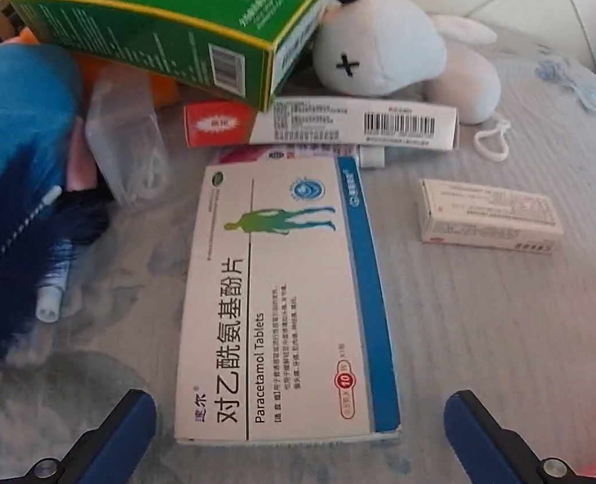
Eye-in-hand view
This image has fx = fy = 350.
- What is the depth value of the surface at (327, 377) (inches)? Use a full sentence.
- The camera sees the surface at (327, 377) at a depth of 4 inches.
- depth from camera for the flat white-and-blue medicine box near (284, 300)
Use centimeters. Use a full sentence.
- The depth of the flat white-and-blue medicine box near (284, 300) is 12 centimeters.
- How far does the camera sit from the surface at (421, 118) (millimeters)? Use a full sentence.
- In camera coordinates, the surface at (421, 118) has a depth of 161 millimeters.
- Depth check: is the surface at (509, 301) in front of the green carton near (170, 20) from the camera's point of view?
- No.
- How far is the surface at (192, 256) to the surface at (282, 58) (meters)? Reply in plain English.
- Straight-line distance, the surface at (192, 256) to the surface at (282, 58): 0.09 meters.
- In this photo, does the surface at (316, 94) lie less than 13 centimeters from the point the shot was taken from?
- No.
